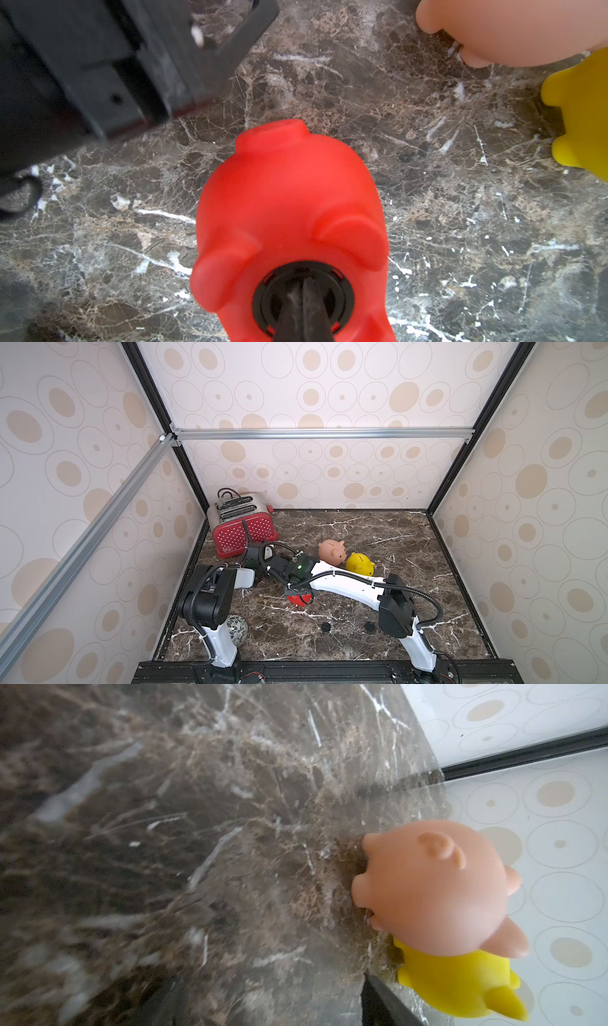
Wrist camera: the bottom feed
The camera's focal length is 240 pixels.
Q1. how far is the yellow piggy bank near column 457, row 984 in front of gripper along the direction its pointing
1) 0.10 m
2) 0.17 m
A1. 1) 0.10 m

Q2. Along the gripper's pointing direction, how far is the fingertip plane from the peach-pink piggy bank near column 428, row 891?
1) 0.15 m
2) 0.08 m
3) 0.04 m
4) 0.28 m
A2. 2) 0.08 m

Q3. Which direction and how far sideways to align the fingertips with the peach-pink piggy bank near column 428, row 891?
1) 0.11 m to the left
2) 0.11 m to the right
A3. 2) 0.11 m to the right

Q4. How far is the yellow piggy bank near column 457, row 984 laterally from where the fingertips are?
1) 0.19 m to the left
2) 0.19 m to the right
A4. 2) 0.19 m to the right

